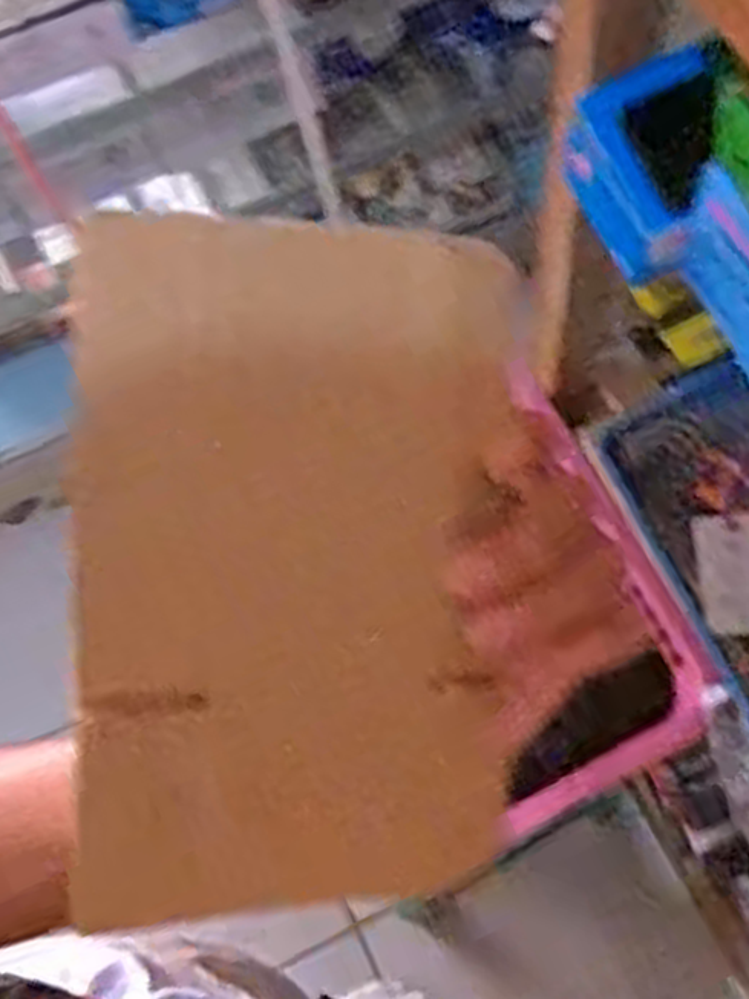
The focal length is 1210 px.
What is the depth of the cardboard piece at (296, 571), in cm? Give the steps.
Edges: (296, 220), (287, 908)
Actual span: about 17.4 cm
Span in pixels = sqrt((296 - 287)^2 + (908 - 220)^2) = 688 px
Depth = focal length * actual span / span in pixels = 1210 * 17.4 / 688 = 30.6 cm
